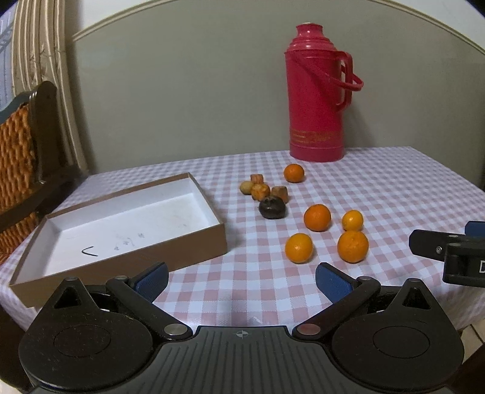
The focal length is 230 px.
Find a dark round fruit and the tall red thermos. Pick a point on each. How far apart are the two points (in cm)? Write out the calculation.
Dark round fruit: at (272, 208), depth ≈ 33.8 cm
Tall red thermos: at (317, 94), depth ≈ 46.5 cm
Difference in the image plane ≈ 30.0 cm
Depth difference = 46.5 - 33.8 = 12.7 cm
Straight-line distance = √(difference in the image plane² + depth difference²) = √(30.0² + 12.7²) = 32.6 cm
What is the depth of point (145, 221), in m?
0.374
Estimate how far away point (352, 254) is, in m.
0.232
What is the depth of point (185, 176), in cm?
43.4
